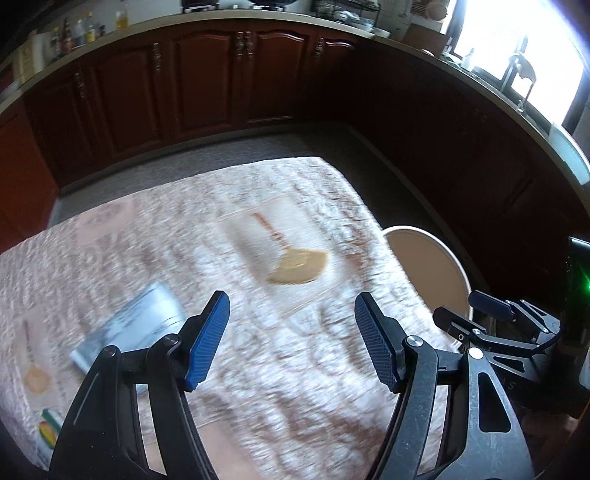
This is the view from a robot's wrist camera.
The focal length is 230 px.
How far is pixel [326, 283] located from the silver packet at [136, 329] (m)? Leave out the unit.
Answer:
0.187
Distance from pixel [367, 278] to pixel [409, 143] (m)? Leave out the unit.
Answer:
1.113
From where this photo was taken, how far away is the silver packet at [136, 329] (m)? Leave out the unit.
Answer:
0.158
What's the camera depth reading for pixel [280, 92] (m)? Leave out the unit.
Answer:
1.042
